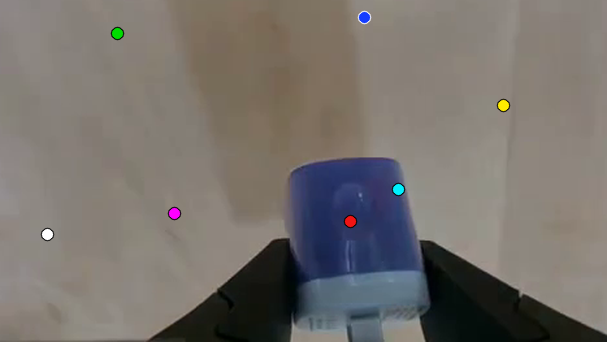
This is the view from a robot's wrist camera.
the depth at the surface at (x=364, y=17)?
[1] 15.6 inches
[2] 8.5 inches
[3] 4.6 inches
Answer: [3] 4.6 inches
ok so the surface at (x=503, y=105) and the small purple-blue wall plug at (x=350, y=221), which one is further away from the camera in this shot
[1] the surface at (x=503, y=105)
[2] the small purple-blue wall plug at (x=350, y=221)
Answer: [1] the surface at (x=503, y=105)
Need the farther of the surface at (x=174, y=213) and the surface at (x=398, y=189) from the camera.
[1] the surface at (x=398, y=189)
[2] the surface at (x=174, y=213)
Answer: [2] the surface at (x=174, y=213)
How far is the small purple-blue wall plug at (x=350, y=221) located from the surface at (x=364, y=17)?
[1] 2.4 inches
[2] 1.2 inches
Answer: [1] 2.4 inches
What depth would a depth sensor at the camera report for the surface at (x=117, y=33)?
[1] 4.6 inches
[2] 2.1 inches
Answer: [1] 4.6 inches
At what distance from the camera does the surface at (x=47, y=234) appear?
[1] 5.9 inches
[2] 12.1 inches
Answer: [1] 5.9 inches
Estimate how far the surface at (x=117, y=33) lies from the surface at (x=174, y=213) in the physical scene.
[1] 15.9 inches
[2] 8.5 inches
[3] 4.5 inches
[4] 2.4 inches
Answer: [4] 2.4 inches
